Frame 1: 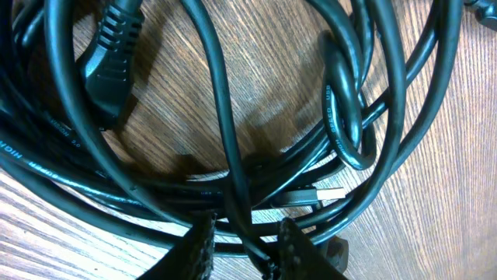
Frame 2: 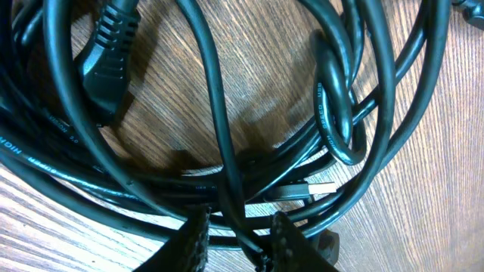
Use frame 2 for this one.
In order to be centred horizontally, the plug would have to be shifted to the right.
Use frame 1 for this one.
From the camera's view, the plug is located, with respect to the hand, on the left.
